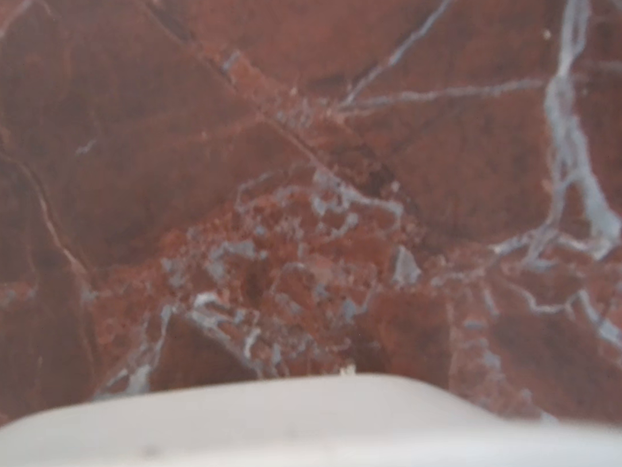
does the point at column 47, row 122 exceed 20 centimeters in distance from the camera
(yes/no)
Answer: no
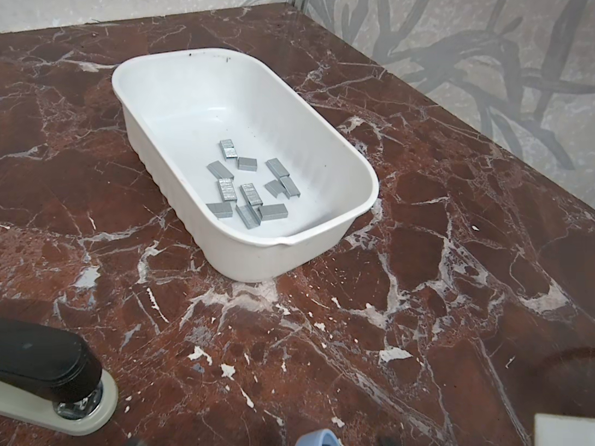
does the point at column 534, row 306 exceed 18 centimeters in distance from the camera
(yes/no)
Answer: yes
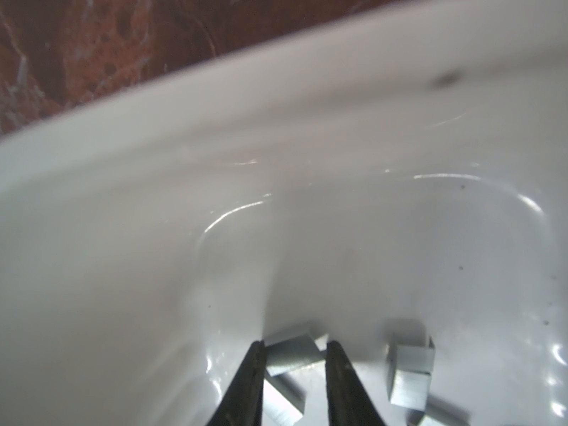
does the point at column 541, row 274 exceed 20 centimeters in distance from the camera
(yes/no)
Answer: no
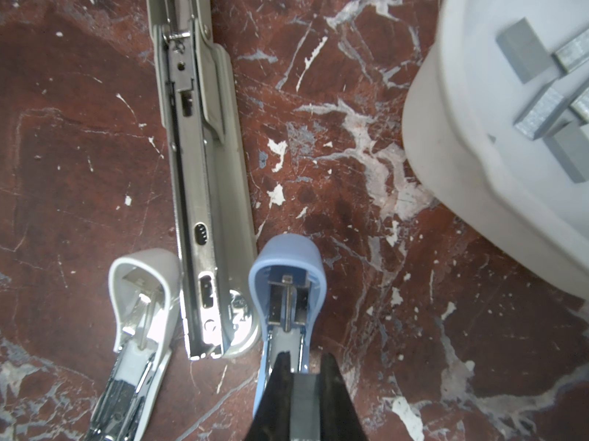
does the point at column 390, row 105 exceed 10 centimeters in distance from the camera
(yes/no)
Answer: yes
